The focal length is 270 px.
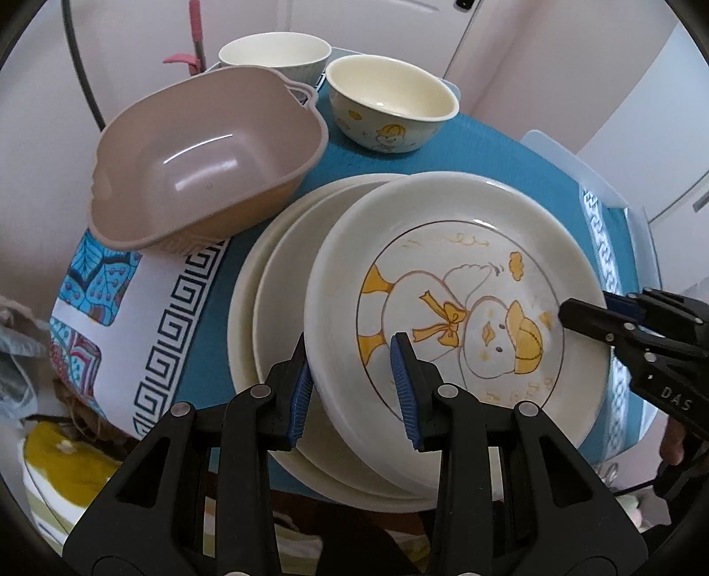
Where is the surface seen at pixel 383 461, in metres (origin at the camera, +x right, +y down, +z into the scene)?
(0.011, 0.065, 0.081)

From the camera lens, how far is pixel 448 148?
26.7 cm

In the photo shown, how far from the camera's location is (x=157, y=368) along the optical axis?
13.8cm

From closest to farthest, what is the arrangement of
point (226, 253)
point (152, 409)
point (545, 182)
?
point (152, 409)
point (226, 253)
point (545, 182)

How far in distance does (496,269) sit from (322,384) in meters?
0.131

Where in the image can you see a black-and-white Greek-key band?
[177,328]

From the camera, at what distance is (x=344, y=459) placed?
11.4 centimetres

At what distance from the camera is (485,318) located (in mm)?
151

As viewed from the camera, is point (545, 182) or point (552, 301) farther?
point (545, 182)

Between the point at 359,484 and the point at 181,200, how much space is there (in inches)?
9.32

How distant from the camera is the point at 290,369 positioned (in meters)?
0.091

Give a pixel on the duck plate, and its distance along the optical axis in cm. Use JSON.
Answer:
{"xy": [443, 310], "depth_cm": 15.0}

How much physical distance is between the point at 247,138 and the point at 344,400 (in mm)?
233

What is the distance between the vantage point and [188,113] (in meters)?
0.175

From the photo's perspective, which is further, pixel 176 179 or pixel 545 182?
pixel 545 182

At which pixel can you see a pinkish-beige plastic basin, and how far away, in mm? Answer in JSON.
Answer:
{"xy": [204, 160], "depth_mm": 203}

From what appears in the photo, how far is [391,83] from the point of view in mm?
246

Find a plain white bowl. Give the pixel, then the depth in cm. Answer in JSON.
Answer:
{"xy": [275, 56], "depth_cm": 24.4}

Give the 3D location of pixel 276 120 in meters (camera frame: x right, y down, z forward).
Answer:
(-0.065, -0.134, 0.198)

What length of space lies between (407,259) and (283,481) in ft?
0.500

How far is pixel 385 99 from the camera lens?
10.14 inches
